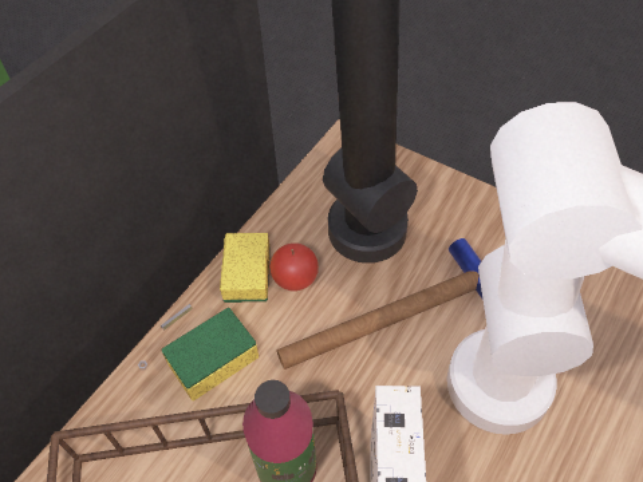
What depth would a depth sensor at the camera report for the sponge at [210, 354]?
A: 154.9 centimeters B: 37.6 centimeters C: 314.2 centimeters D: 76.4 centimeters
D
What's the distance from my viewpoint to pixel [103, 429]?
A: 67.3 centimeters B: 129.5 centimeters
A
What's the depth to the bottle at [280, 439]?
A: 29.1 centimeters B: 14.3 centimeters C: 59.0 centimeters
C
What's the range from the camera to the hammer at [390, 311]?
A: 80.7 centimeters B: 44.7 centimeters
A
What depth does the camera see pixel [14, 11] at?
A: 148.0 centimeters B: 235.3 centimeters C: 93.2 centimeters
B
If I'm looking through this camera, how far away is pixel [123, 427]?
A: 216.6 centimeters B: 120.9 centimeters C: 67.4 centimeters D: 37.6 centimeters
C
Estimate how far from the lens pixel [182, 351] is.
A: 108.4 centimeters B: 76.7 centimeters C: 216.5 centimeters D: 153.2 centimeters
B
